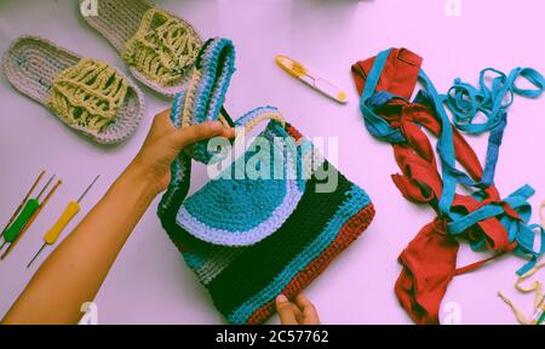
How far from the camera would you say the crocheted slipper at [75, 89] is? -> 1.40 m
How far from the camera would you say the bag handle at [206, 110] is? -> 1.20 m
How far from the camera would you say the crocheted handbag at [254, 209] is? -> 1.24 m
How far from the camera would you say point [506, 173] is? -> 1.34 m
How far from the camera would you say point [33, 24] is? -> 1.45 m
